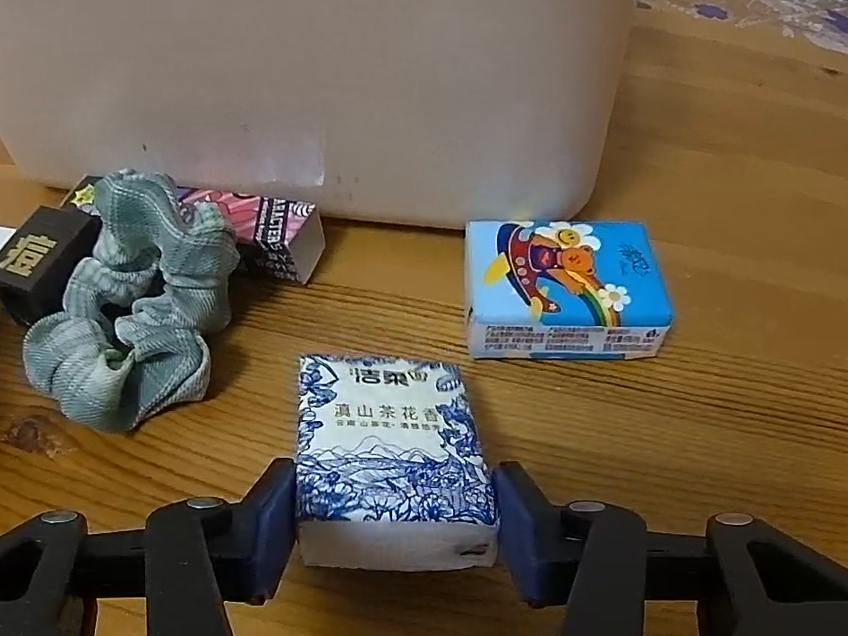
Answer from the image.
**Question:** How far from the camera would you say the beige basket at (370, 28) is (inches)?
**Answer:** 7.0 in

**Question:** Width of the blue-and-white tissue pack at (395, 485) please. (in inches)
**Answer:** 1.6 in

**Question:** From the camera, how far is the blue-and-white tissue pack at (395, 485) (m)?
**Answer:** 0.133 m

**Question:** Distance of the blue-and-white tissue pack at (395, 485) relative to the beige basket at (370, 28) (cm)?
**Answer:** 12.6 cm

